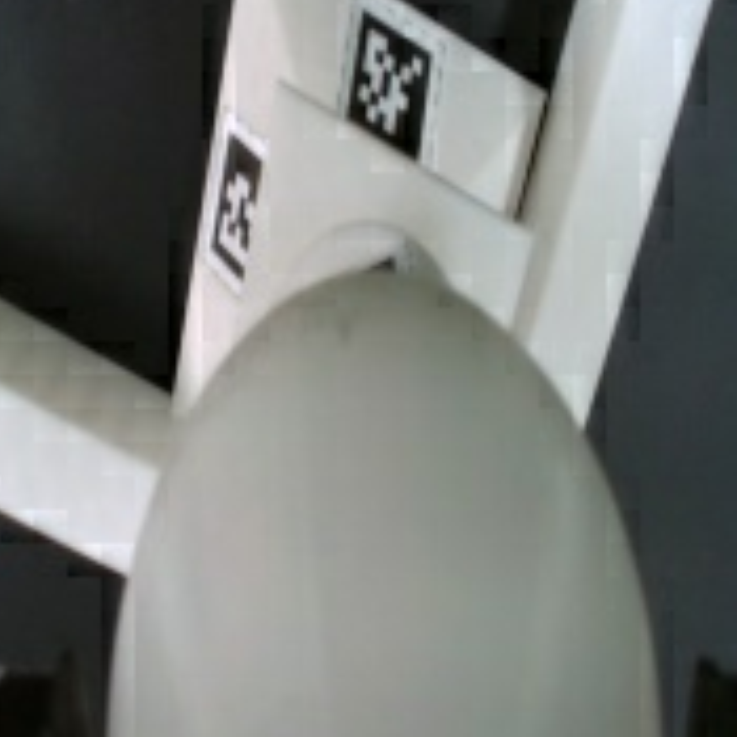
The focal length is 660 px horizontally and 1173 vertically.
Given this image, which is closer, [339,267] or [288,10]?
[339,267]

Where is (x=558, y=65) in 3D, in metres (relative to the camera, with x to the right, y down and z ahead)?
(0.055, -0.050, 0.196)

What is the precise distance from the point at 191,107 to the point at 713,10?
0.500 ft

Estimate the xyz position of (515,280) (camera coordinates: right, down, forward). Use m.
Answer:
(0.031, -0.011, 0.143)

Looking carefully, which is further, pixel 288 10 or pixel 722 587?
pixel 722 587

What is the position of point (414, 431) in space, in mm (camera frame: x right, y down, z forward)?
(4, 3, 64)

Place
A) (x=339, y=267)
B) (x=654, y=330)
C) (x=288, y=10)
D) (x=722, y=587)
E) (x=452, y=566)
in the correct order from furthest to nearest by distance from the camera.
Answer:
1. (x=722, y=587)
2. (x=654, y=330)
3. (x=288, y=10)
4. (x=339, y=267)
5. (x=452, y=566)

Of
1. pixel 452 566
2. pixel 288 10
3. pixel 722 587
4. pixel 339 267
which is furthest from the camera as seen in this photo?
pixel 722 587

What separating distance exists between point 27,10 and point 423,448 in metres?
0.166

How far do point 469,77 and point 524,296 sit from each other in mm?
37

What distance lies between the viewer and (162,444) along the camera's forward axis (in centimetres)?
18.9

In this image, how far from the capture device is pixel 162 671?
0.209 feet

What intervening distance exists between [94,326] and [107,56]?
0.151ft

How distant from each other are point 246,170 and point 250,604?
0.129m

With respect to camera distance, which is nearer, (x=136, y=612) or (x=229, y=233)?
(x=136, y=612)

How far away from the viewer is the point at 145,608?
0.220 feet

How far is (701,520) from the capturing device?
0.754 ft

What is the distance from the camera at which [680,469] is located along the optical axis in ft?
0.740

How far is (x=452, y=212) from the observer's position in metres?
0.140

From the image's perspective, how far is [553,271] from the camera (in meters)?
0.176

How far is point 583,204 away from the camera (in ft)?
0.568

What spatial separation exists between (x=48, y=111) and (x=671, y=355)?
0.195 m

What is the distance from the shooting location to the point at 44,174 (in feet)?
0.628
